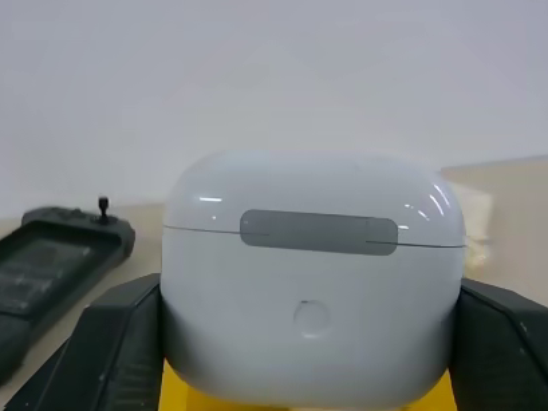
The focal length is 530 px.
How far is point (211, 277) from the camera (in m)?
0.088
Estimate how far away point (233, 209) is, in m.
0.087
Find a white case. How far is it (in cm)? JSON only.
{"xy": [312, 269], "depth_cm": 8.6}
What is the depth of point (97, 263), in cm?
45.9
